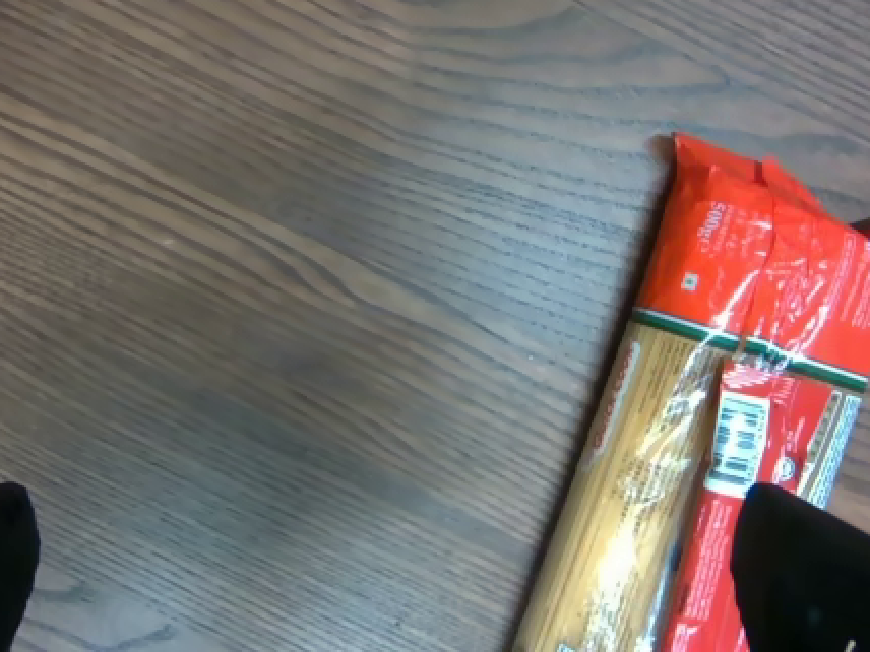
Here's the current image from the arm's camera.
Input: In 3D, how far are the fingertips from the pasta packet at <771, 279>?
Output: 182 millimetres
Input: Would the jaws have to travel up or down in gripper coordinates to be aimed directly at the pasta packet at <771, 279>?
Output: down
